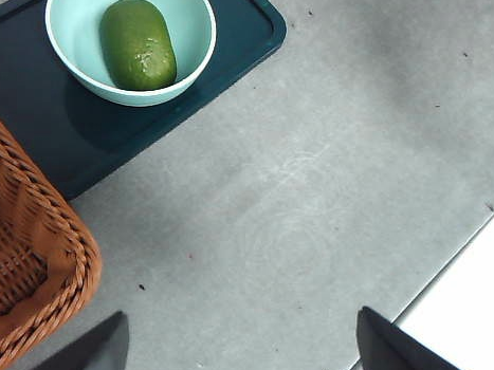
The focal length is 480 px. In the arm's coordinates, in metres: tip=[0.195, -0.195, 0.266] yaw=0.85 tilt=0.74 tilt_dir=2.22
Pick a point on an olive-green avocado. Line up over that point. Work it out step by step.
Olive-green avocado: at (139, 56)
Going straight down, the gripper lands at: (187, 366)
Gap right in the picture: about -0.049 m
Gap up in the picture: about 0.219 m
Picture right, in the arm's axes = (cos(yaw), sin(yaw)) = (cos(0.85), sin(0.85)) = (0.660, 0.751)
Picture up, in the arm's axes = (-sin(yaw), cos(yaw)) = (-0.751, 0.660)
Move = gap right * picture right + gap up * picture up = -0.049 * (0.660, 0.751) + 0.219 * (-0.751, 0.660) = (-0.197, 0.108) m
Goal = tip + move = (0.195, -0.195) + (-0.197, 0.108) = (-0.002, -0.087) m
Distance to move = sqrt((-0.197)^2 + 0.108^2) = 0.225 m
Lined up to begin with (within 0.02 m)? 0.225 >= 0.02, so no
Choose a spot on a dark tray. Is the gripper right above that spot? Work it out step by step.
Dark tray: at (75, 133)
Going straight down, the gripper lands at: (187, 366)
Gap right in the picture: about -0.096 m
Gap up in the picture: about 0.173 m
Picture right, in the arm's axes = (cos(yaw), sin(yaw)) = (cos(0.85), sin(0.85)) = (0.660, 0.751)
Picture up, in the arm's axes = (-sin(yaw), cos(yaw)) = (-0.751, 0.660)
Move = gap right * picture right + gap up * picture up = -0.096 * (0.660, 0.751) + 0.173 * (-0.751, 0.660) = (-0.193, 0.042) m
Goal = tip + move = (0.195, -0.195) + (-0.193, 0.042) = (0.002, -0.153) m
Distance to move = sqrt((-0.193)^2 + 0.042^2) = 0.198 m
Lined up (within 0.02 m)? 0.198 >= 0.02, so no
